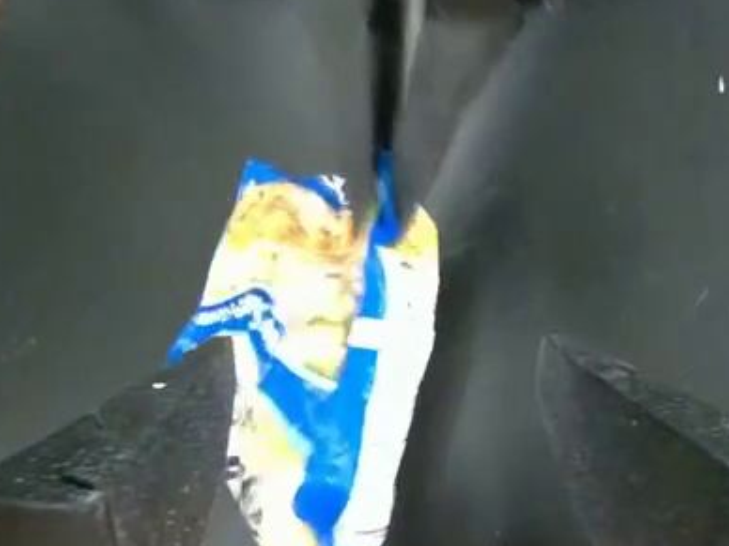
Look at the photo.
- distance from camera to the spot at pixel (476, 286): 22.4 centimetres
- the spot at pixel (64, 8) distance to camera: 30.4 centimetres
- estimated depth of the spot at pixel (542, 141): 23.6 centimetres
